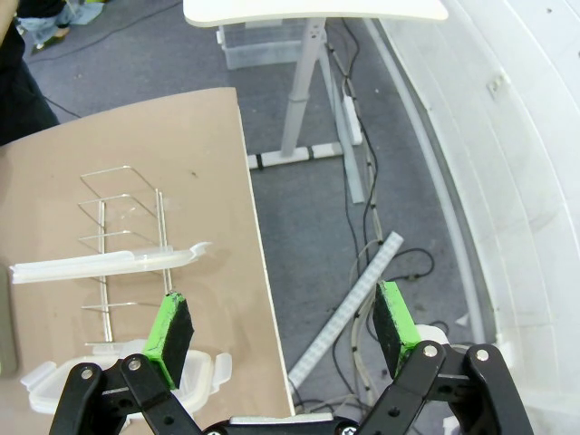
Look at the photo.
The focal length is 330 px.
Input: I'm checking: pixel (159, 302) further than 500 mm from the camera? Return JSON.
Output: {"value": false}
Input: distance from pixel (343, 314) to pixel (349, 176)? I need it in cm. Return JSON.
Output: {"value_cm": 59.4}
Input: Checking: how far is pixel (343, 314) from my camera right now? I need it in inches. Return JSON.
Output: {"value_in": 49.6}
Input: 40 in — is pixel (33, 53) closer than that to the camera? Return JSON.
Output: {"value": false}
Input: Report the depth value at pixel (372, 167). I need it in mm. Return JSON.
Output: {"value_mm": 1462}
